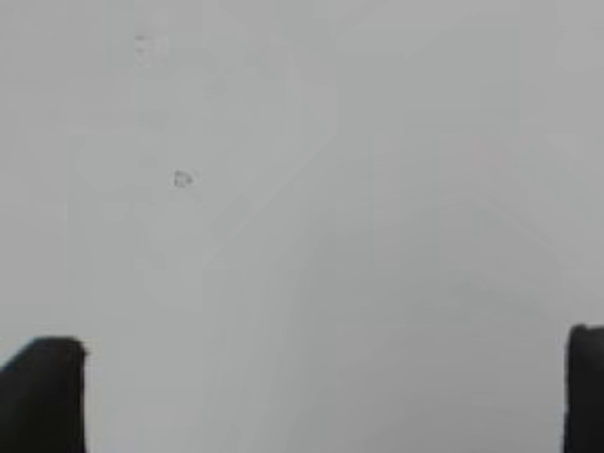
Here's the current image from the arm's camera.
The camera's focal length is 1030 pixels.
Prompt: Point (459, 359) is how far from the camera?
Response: Around 36.4 cm.

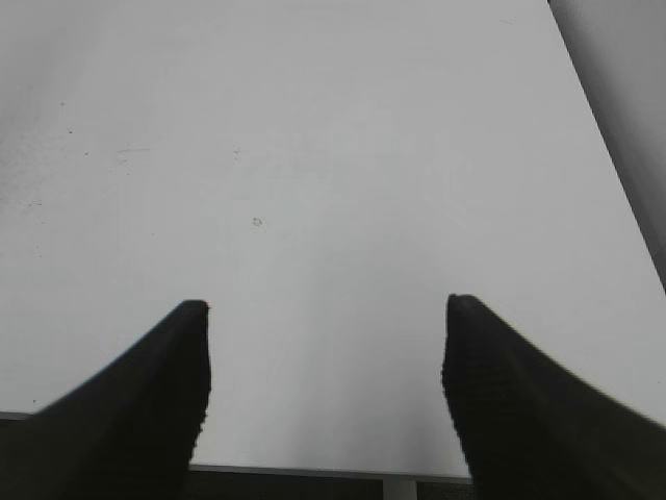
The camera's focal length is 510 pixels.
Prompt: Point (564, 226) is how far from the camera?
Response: Around 41.6 cm.

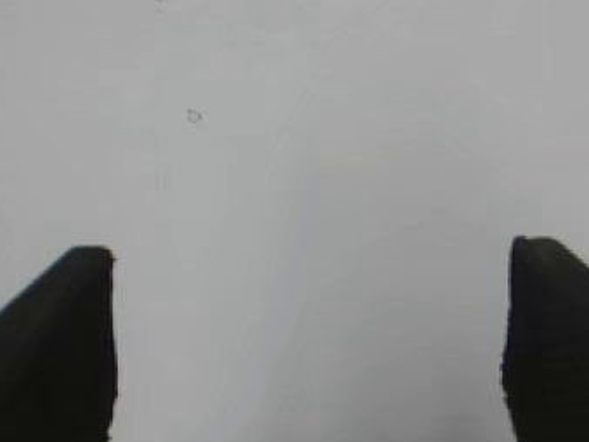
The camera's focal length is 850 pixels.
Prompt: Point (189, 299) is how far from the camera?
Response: Around 35.8 cm.

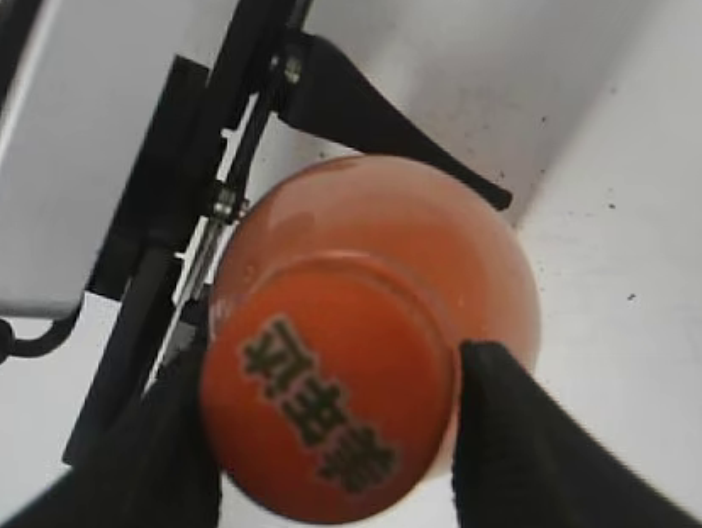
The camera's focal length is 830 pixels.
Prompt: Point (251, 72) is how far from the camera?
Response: Around 20.6 cm.

